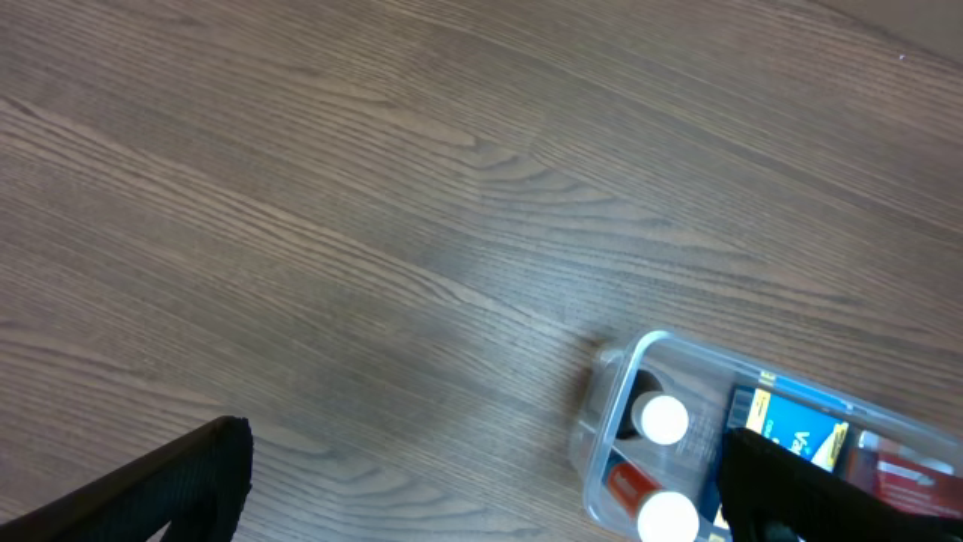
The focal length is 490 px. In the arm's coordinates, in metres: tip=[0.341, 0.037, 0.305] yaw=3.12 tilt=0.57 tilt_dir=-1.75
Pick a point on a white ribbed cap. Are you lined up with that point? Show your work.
White ribbed cap: at (659, 512)
Going straight down, the gripper lands at: (446, 352)
Error right in the picture ≈ 0.116 m
Error up in the picture ≈ -0.081 m
Picture right, in the arm's axes = (cos(yaw), sin(yaw)) = (cos(3.12), sin(3.12)) = (-1.000, 0.022)
Picture up, in the arm's axes = (-sin(yaw), cos(yaw)) = (-0.022, -1.000)
Move = error right * picture right + error up * picture up = 0.116 * (-1.000, 0.022) + (-0.081) * (-0.022, -1.000) = (-0.114, 0.084) m
Goal = tip + move = (0.341, 0.037) + (-0.114, 0.084) = (0.227, 0.121) m
Length of the move = sqrt((-0.114)^2 + 0.084^2) = 0.142 m
Lined up (within 0.02 m)? 0.142 >= 0.02, so no
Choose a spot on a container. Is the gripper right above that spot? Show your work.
Container: at (719, 383)
Going straight down, the gripper lands at: (446, 352)
Error right in the picture ≈ 0.236 m
Error up in the picture ≈ -0.027 m
Picture right, in the arm's axes = (cos(yaw), sin(yaw)) = (cos(3.12), sin(3.12)) = (-1.000, 0.022)
Picture up, in the arm's axes = (-sin(yaw), cos(yaw)) = (-0.022, -1.000)
Move = error right * picture right + error up * picture up = 0.236 * (-1.000, 0.022) + (-0.027) * (-0.022, -1.000) = (-0.235, 0.032) m
Goal = tip + move = (0.341, 0.037) + (-0.235, 0.032) = (0.106, 0.069) m
Length of the move = sqrt((-0.235)^2 + 0.032^2) = 0.237 m
Lined up (within 0.02 m)? 0.237 >= 0.02, so no
